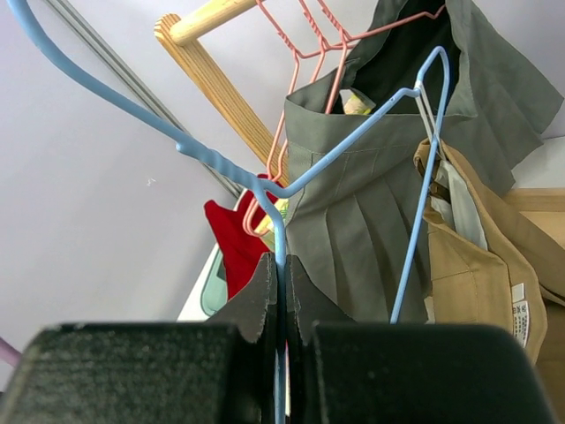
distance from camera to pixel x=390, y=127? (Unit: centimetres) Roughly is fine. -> I'd estimate 33 centimetres.
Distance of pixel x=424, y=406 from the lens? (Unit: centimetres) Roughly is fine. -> Roughly 3 centimetres from the viewpoint.
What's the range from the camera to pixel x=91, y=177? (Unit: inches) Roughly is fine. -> About 34 inches.
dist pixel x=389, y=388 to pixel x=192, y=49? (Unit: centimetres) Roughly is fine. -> Estimated: 55 centimetres.
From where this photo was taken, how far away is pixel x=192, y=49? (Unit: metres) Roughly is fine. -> It's roughly 0.50 metres from the lens.
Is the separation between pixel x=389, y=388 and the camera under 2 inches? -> Yes.
